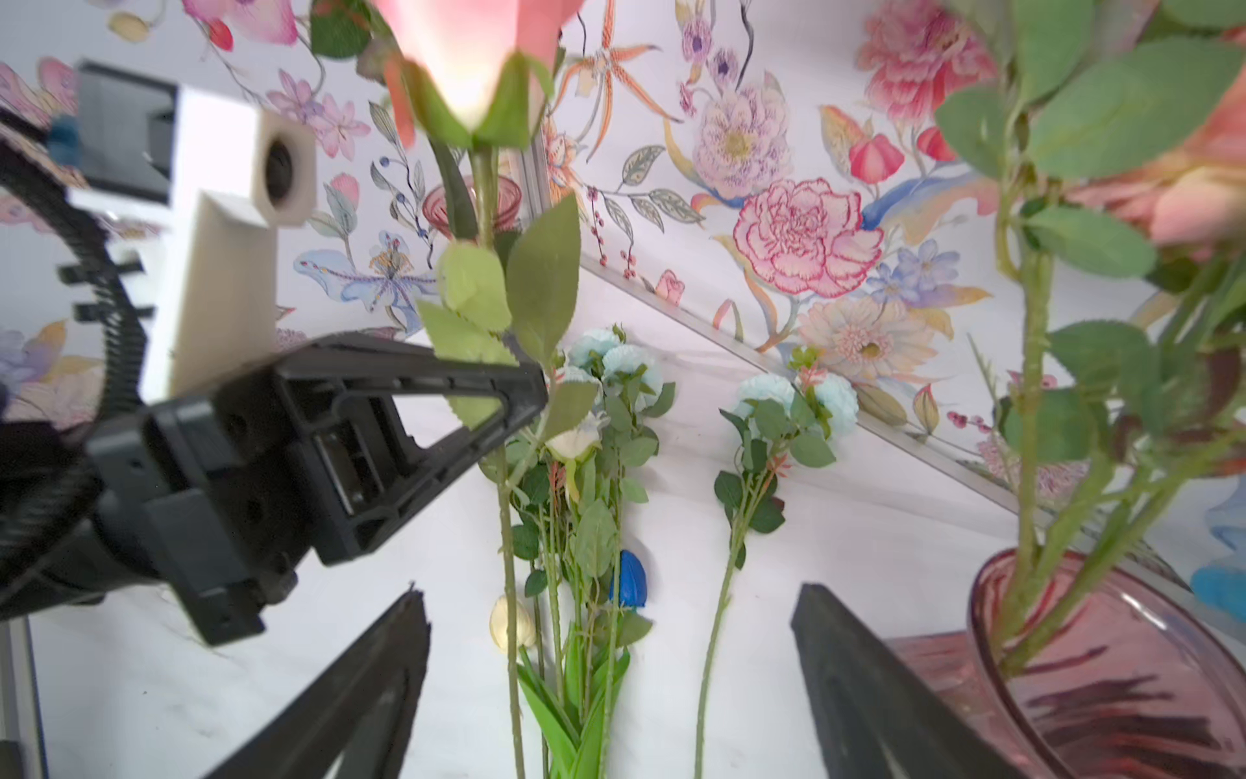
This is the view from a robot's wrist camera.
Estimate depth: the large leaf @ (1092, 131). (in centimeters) The large leaf @ (1092, 131) appears at a camera distance of 12.6cm.
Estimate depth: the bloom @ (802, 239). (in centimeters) The bloom @ (802, 239) appears at a camera distance of 47.0cm.
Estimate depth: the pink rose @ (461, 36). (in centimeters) The pink rose @ (461, 36) appears at a camera distance of 10.8cm.
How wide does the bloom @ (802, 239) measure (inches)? The breadth of the bloom @ (802, 239) is about 5.0in.
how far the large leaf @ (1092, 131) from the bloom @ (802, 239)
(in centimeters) The large leaf @ (1092, 131) and the bloom @ (802, 239) sit about 35.8cm from each other.
